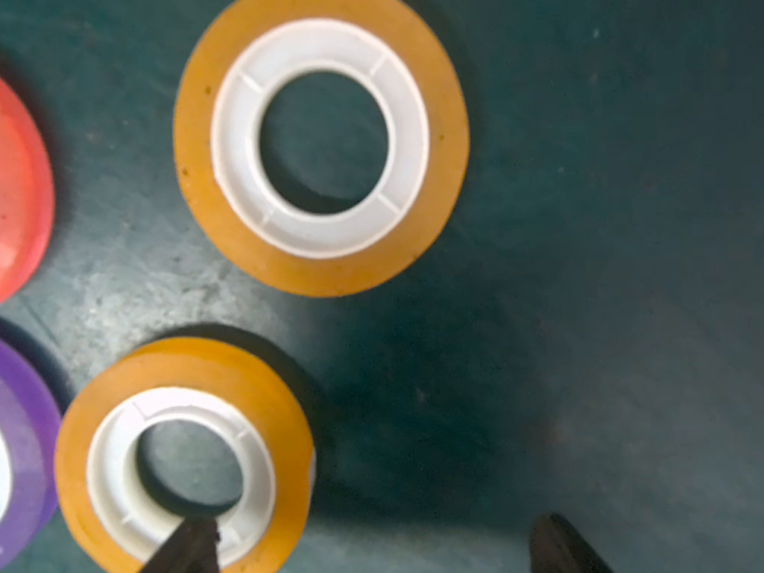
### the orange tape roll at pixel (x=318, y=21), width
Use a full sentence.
The orange tape roll at pixel (x=318, y=21) is approximately 0.055 m in width.

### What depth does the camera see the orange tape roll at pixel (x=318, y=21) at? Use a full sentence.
The camera is separated from the orange tape roll at pixel (x=318, y=21) by 0.093 m.

